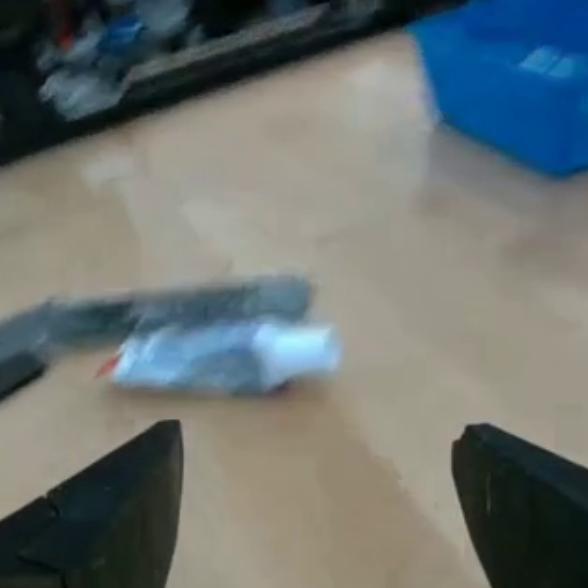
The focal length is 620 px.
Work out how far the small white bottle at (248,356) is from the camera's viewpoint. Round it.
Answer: Depth: 23 cm.
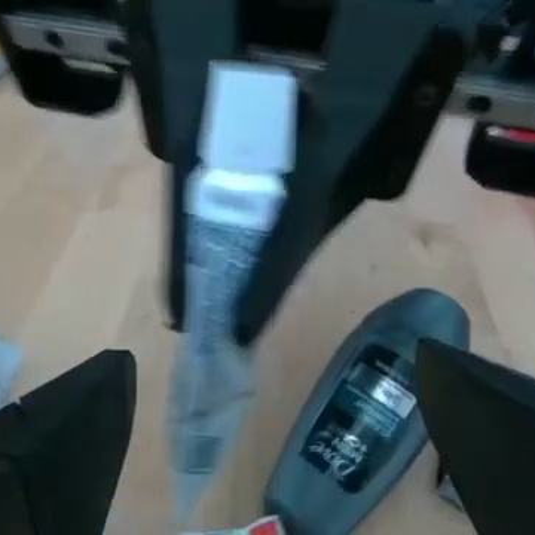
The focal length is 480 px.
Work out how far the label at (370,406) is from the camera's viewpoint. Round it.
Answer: Depth: 17 cm.
